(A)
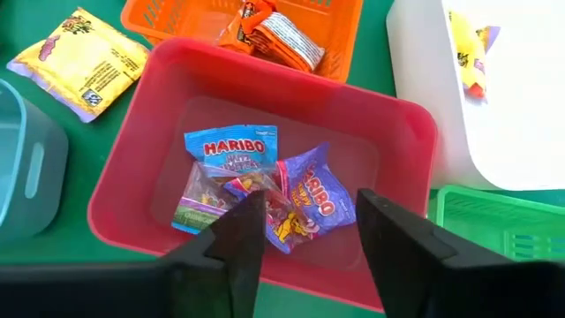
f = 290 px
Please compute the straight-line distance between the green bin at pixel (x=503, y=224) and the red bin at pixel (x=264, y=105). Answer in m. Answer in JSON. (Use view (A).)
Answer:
{"result_m": 0.214}
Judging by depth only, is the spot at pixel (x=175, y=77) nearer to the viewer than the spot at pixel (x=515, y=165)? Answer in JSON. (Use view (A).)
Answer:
{"result": true}
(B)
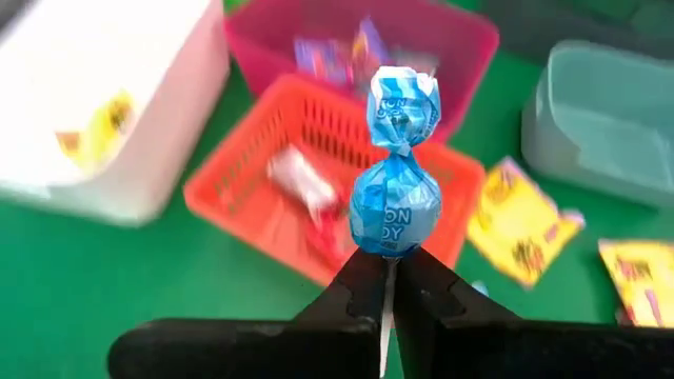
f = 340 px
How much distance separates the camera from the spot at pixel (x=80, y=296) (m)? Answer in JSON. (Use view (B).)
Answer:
{"result_m": 0.215}
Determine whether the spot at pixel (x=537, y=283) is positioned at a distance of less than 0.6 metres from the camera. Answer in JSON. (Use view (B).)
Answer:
{"result": true}
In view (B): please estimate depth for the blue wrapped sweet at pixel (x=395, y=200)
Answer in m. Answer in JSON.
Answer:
{"result_m": 0.080}
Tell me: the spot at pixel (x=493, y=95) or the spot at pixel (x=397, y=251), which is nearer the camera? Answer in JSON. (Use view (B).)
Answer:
{"result": "spot at pixel (x=397, y=251)"}
